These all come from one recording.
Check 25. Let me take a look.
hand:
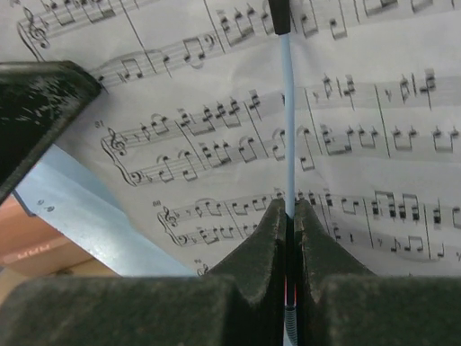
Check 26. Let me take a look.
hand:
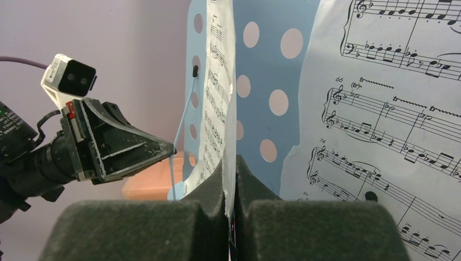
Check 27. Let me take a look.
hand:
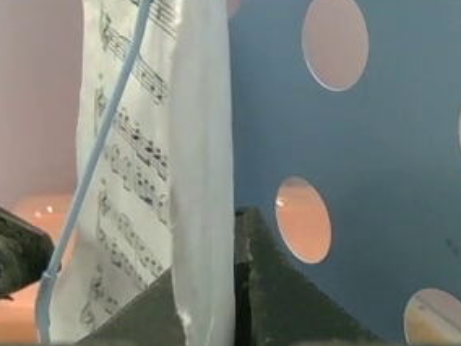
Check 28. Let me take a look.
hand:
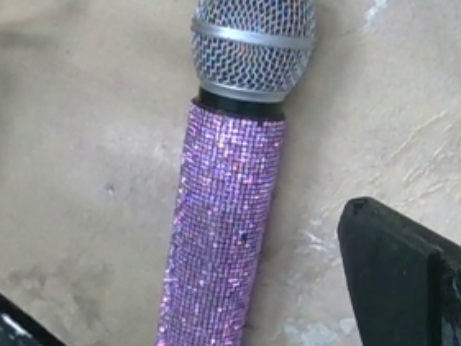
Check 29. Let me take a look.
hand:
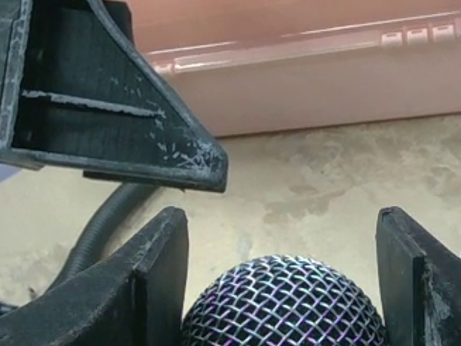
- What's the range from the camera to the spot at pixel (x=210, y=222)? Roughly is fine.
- 555 mm
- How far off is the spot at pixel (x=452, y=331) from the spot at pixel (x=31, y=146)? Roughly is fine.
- 183 mm
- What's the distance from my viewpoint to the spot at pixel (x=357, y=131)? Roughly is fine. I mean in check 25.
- 109 mm
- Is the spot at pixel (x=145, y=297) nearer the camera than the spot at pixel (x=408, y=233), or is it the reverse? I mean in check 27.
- the spot at pixel (x=145, y=297)
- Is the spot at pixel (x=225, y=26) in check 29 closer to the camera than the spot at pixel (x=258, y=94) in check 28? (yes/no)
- no
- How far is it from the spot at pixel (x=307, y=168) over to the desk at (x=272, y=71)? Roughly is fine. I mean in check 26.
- 71 mm
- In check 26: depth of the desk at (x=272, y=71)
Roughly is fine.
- 167 mm
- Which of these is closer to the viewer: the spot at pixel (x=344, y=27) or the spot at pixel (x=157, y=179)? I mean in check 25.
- the spot at pixel (x=344, y=27)
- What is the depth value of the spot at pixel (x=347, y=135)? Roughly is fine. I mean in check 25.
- 112 mm
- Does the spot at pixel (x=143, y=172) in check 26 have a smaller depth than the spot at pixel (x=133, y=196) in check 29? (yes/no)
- no
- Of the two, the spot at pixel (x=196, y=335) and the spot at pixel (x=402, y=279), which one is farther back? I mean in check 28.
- the spot at pixel (x=196, y=335)
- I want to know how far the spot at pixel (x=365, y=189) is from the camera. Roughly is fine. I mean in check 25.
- 119 mm
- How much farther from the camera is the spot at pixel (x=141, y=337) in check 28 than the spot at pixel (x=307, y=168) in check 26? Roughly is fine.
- 215 mm
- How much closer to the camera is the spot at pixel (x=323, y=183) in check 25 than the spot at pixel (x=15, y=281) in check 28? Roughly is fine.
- 283 mm
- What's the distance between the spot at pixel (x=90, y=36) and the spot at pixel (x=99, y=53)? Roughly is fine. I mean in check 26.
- 51 mm
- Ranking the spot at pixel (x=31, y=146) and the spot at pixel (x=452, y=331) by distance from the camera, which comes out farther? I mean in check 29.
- the spot at pixel (x=31, y=146)
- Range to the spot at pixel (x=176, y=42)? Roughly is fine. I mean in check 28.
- 339 mm
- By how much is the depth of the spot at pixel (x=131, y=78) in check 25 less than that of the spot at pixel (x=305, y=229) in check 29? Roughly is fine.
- 381 mm
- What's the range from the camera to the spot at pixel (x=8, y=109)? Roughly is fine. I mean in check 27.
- 831 mm
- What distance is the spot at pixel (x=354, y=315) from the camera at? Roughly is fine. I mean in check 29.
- 123 mm
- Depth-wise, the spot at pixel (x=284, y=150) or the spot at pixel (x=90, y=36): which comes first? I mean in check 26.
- the spot at pixel (x=284, y=150)
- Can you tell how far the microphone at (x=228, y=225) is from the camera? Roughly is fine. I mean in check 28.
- 300 mm
